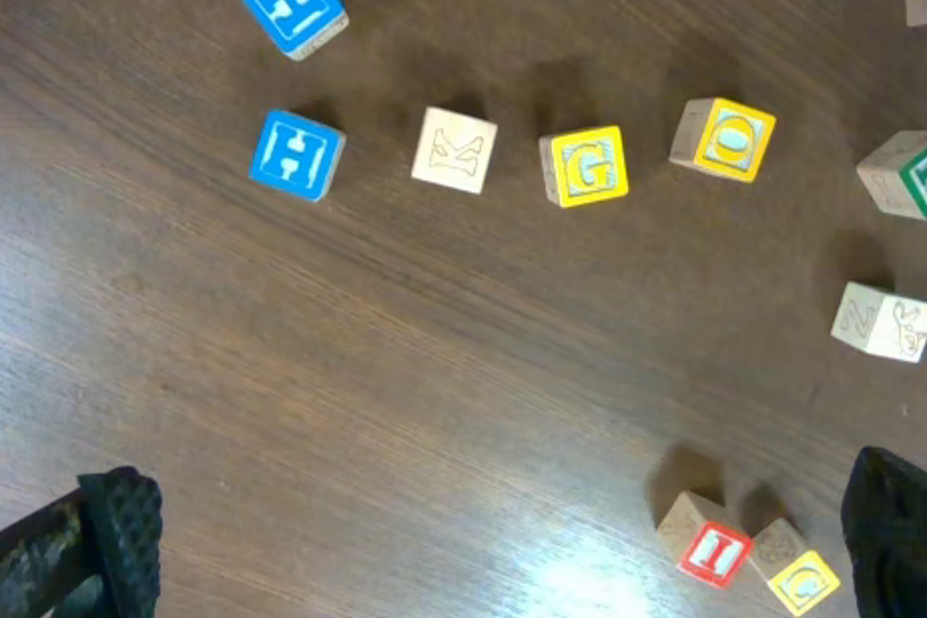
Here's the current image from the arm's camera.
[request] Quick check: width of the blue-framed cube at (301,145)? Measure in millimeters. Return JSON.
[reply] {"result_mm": 32}
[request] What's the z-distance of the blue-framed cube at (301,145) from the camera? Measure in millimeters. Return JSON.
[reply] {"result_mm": 268}
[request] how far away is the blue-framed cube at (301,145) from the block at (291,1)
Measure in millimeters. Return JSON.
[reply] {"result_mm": 56}
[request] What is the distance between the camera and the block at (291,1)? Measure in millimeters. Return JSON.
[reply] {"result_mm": 256}
